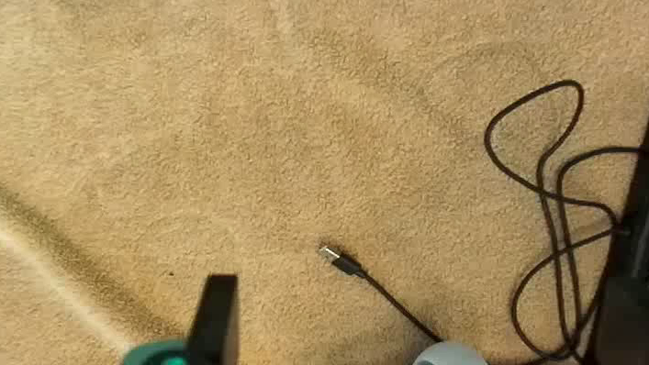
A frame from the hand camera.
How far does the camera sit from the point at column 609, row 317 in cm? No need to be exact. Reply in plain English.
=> The point at column 609, row 317 sits about 16 cm away.
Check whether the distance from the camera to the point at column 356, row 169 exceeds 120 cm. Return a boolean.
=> False
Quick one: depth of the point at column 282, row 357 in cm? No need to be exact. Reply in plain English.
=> The camera is 49 cm from the point at column 282, row 357.
